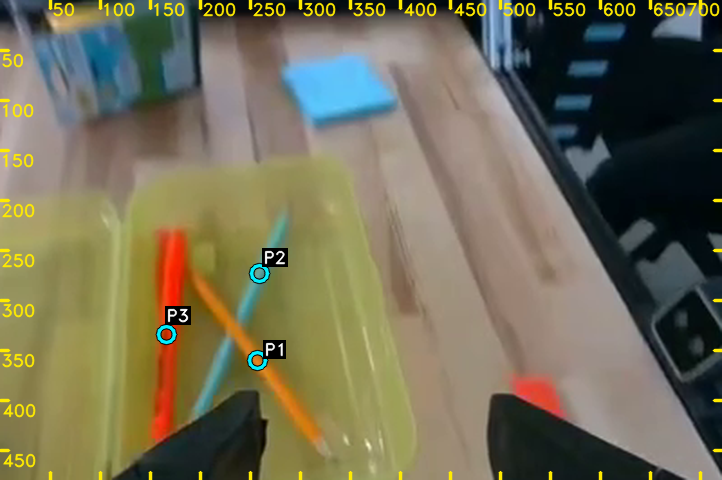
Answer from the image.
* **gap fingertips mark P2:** 0.265 m
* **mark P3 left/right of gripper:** Left
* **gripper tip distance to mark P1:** 0.224 m
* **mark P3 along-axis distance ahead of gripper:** 0.218 m
